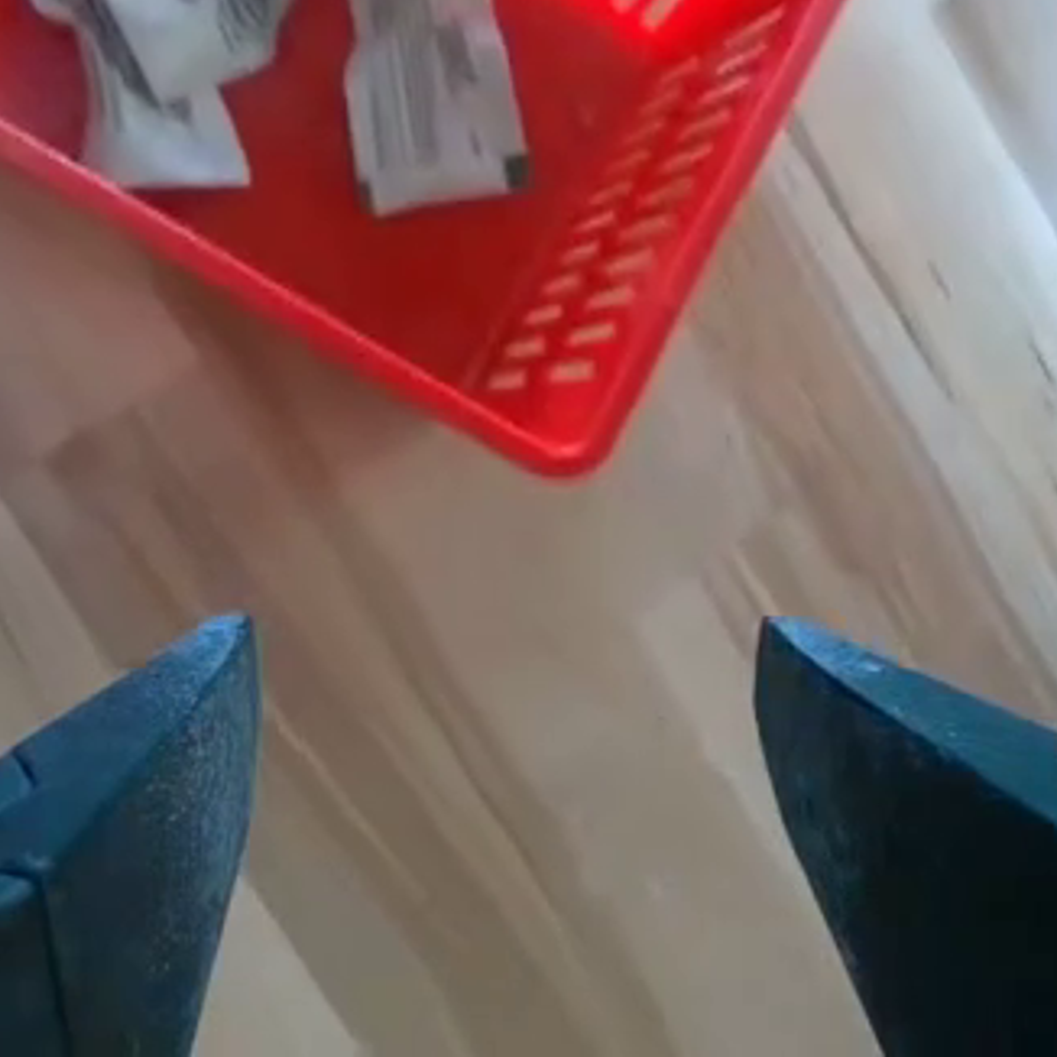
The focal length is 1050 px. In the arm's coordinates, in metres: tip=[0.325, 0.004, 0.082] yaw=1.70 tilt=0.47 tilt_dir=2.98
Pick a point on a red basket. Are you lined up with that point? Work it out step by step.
Red basket: at (504, 299)
Going straight down, the gripper lands at: (405, 619)
Gap right in the image ≈ 0.019 m
Gap up in the image ≈ 0.062 m
Image right, in the arm's axes = (cos(yaw), sin(yaw)) = (cos(1.70), sin(1.70)) = (-0.129, 0.992)
Image up, in the arm's axes = (-sin(yaw), cos(yaw)) = (-0.992, -0.129)
Move = gap right × image right + gap up × image up = 0.019 × (-0.129, 0.992) + 0.062 × (-0.992, -0.129) = (-0.064, 0.011) m
Target = tip + move = (0.325, 0.004) + (-0.064, 0.011) = (0.261, 0.015) m
Length of the move = √((-0.064)² + 0.011²) = 0.065 m
Lined up (within 0.02 m)? 0.065 ≥ 0.02, so no
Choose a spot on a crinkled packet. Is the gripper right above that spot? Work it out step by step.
Crinkled packet: at (157, 144)
Going straight down, the gripper lands at: (405, 619)
Gap right in the image ≈ -0.047 m
Gap up in the image ≈ 0.086 m
Image right, in the arm's axes = (cos(yaw), sin(yaw)) = (cos(1.70), sin(1.70)) = (-0.129, 0.992)
Image up, in the arm's axes = (-sin(yaw), cos(yaw)) = (-0.992, -0.129)
Move = gap right × image right + gap up × image up = -0.047 × (-0.129, 0.992) + 0.086 × (-0.992, -0.129) = (-0.079, -0.058) m
Target = tip + move = (0.325, 0.004) + (-0.079, -0.058) = (0.246, -0.054) m
Length of the move = √((-0.079)² + (-0.058)²) = 0.098 m
Lined up (within 0.02 m)? 0.098 ≥ 0.02, so no
